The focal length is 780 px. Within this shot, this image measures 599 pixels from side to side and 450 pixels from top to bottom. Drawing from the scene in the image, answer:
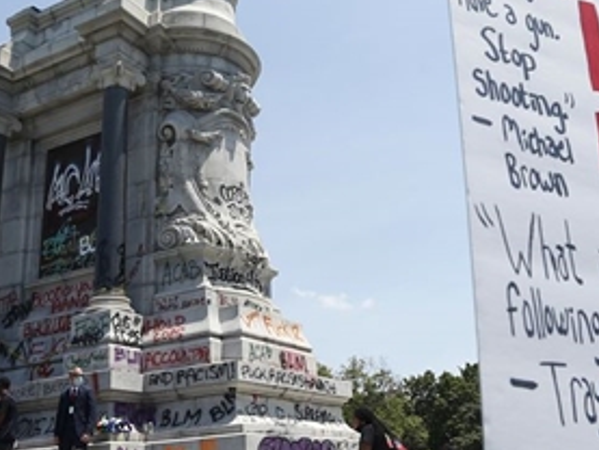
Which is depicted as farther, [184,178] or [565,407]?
[184,178]

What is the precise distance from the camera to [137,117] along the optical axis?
634 inches

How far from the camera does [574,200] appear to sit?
2.11 m

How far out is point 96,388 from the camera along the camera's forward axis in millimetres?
13037

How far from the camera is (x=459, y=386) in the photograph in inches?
2320

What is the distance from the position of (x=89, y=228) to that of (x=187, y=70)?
3817mm

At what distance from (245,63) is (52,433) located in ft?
27.9

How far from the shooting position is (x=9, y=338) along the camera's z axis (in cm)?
1597

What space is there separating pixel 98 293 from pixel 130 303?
63 centimetres

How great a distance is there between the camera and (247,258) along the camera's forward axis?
1500 cm

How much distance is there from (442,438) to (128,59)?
49.1 metres

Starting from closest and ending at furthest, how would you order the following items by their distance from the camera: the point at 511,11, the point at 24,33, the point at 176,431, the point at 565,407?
1. the point at 565,407
2. the point at 511,11
3. the point at 176,431
4. the point at 24,33

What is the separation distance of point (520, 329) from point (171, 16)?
15.5 m

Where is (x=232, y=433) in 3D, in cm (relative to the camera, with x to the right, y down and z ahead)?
(-102, 316, 1196)

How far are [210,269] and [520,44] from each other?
12.5 meters

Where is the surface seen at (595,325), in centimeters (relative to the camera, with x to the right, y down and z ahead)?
(74, 25, 197)

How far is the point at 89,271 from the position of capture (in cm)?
1554

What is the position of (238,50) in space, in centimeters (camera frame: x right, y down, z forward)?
(-131, -376, 1665)

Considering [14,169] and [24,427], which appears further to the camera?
[14,169]

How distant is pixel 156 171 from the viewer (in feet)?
50.6

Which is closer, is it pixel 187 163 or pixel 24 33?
pixel 187 163

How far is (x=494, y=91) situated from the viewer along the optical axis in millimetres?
2084

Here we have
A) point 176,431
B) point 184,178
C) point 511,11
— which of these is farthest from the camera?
point 184,178
